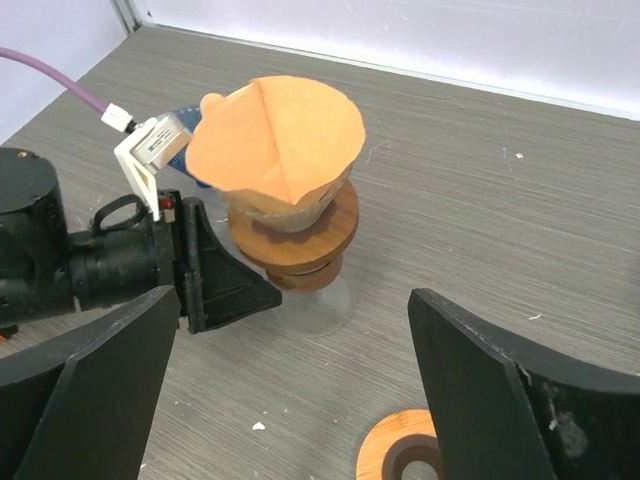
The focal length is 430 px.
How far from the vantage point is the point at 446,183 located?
1.681 feet

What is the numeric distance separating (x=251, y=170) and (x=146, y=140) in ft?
0.314

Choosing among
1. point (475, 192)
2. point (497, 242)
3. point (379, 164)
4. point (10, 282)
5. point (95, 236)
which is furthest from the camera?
point (379, 164)

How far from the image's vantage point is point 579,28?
1.709ft

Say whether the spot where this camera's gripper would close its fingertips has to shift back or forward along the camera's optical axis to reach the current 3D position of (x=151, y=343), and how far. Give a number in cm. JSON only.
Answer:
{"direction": "back", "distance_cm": 2.5}

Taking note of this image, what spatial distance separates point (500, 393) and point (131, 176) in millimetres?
276

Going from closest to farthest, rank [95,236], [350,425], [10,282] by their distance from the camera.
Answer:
[10,282], [95,236], [350,425]

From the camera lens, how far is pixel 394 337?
41.1cm

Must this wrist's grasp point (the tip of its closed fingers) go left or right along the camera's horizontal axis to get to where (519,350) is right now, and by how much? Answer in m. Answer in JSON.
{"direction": "right", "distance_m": 0.051}

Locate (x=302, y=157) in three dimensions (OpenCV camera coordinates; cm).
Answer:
(-1.0, -4.7, 24.9)

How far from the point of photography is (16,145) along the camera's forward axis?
639 mm

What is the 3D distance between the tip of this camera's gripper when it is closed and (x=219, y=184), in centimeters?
11.7

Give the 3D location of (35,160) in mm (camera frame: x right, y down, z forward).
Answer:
(-162, -45, 238)

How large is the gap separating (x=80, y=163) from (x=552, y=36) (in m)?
0.644

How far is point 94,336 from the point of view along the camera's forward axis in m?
0.094

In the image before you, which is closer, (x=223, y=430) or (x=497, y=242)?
(x=223, y=430)

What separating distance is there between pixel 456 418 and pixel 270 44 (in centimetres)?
73.8

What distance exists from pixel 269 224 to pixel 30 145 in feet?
1.815

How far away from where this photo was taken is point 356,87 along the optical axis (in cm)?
63.2

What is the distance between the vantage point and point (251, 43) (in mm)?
743

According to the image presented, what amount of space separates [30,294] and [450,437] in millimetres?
256

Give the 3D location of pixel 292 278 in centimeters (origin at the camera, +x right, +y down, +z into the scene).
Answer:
(-2.1, 3.0, 33.2)

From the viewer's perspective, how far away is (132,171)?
290 mm

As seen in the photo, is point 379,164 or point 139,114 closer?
point 379,164

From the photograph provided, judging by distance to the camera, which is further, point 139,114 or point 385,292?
point 139,114

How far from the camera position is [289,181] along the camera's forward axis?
0.244 metres

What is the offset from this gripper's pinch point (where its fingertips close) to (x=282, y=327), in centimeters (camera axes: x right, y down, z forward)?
(-2.7, 6.7, 27.9)
